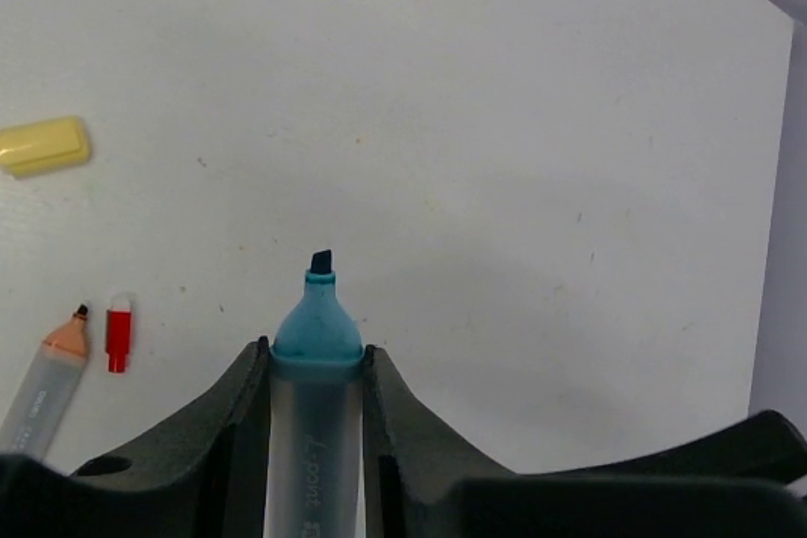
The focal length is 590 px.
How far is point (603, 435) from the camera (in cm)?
51.5
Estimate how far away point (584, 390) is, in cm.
50.2
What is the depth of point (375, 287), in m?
0.405
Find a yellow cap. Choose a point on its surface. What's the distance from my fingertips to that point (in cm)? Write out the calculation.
Where the fingertips would meet: at (321, 358), depth ≈ 14.9 cm
Yellow cap: at (43, 147), depth ≈ 29.5 cm
Forward = object depth − fingertip depth = 29.5 − 14.9 = 14.6 cm
Right of the fingertips ≈ -14.6 cm
Down from the fingertips ≈ -8.8 cm
Straight-line distance = √(forward² + right² + down²) = √(14.6² + (-14.6)² + (-8.8)²) = 22.4 cm
